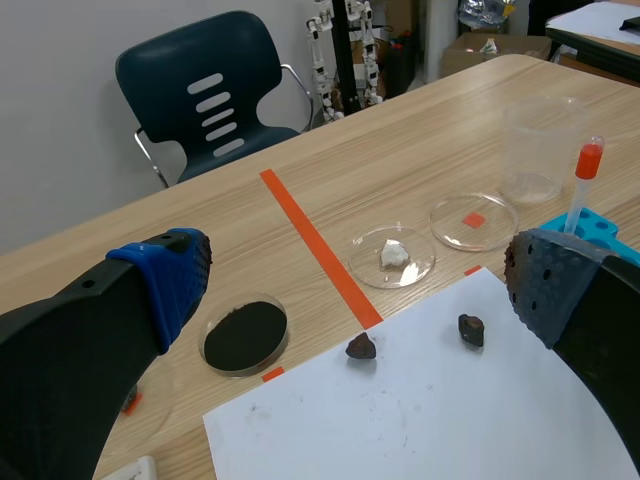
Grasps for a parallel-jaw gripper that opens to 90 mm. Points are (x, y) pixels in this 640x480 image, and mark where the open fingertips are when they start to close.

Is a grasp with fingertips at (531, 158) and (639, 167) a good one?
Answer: No

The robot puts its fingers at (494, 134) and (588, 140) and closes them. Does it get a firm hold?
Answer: Yes

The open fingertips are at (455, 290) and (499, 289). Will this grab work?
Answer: No

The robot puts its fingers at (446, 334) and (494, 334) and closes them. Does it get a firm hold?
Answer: Yes

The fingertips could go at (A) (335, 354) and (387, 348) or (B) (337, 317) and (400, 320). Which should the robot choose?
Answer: A

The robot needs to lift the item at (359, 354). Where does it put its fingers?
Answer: [[335, 355], [386, 344]]

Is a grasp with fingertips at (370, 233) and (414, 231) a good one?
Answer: No

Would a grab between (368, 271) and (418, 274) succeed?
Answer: No

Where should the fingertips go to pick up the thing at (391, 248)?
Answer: [[371, 258], [418, 254]]

